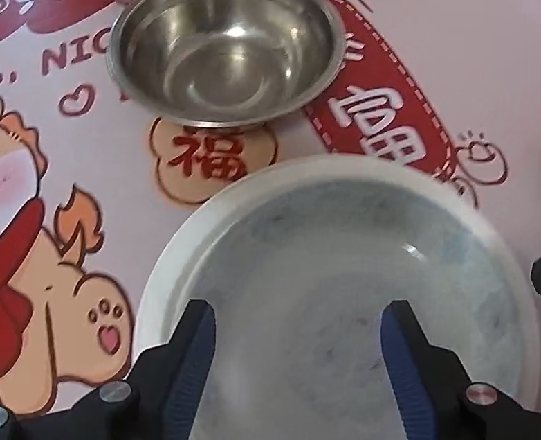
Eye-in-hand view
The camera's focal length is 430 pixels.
Checking: how far is the surface at 75,317 from my camera right now (centimetres)? Format: JSON -> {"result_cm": 22.4}
Tell me the distance between the camera and the surface at 33,190. Use centimetres. Format: JSON -> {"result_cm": 25.4}
Depth of the surface at 133,91 from the viewer (centimetres)? Format: JSON -> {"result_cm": 22.6}
How far is the surface at 75,317 to the surface at 331,387 (centimetres)? Format: JSON -> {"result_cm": 14.9}
how far apart the surface at 133,91 and the surface at 194,164
Use centimetres. Format: JSON -> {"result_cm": 6.3}
depth of the surface at 4,314
Use centimetres. Format: JSON -> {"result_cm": 22.1}
